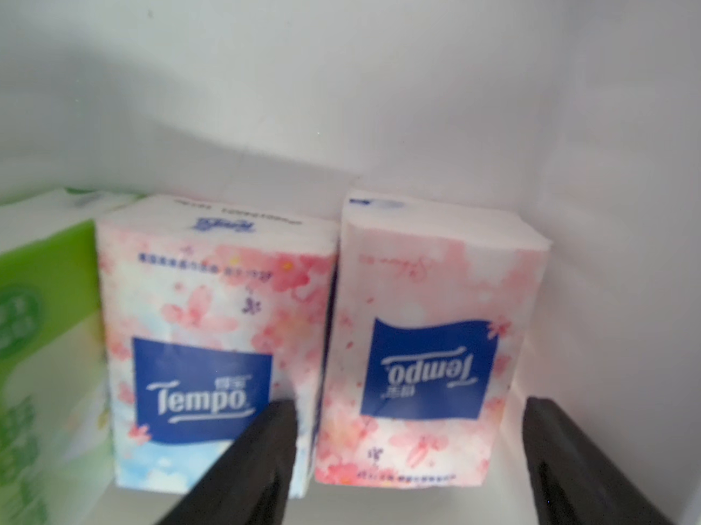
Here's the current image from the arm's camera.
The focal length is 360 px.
Prompt: If the pink-and-blue packet @ x=208, y=339 is to end up where the pink packet @ x=426, y=355 is now, must it go left or right in the camera view?
Response: right

Prompt: If a sideways scanning beam hits the pink-and-blue packet @ x=208, y=339 after the pink packet @ x=426, y=355, is it travelling toward the left or right?
Response: left

